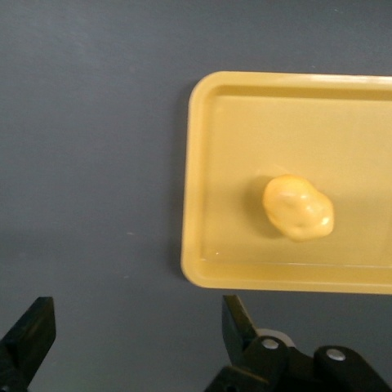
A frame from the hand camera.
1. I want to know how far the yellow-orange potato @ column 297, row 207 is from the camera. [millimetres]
352 mm.
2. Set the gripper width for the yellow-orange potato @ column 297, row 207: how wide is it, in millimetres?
62 mm.
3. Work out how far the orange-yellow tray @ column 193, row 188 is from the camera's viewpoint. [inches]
14.9 in.
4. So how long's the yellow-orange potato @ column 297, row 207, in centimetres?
8.9 cm.
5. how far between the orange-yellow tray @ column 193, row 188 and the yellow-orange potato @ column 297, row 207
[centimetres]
11.9 cm.
